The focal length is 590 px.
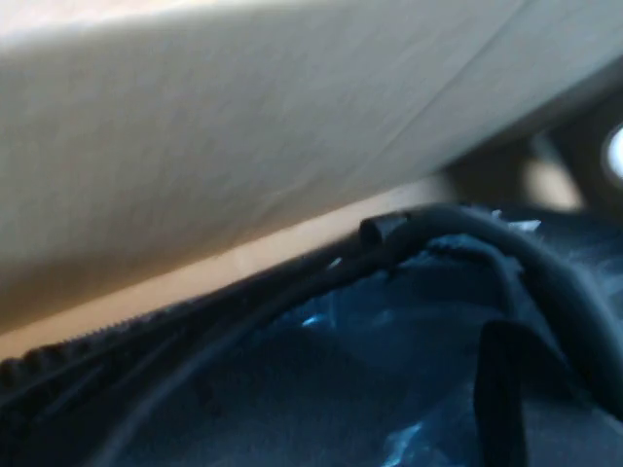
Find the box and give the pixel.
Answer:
(243, 126)

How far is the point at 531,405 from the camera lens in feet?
0.262

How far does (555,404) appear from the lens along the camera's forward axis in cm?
8.0

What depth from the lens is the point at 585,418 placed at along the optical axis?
0.076 m

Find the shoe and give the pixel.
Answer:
[342, 389]

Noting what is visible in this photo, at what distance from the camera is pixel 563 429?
0.240 ft

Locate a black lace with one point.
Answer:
(506,252)

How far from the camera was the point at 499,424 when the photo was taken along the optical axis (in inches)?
3.90

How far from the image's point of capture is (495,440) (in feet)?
0.331

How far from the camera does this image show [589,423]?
0.075 m
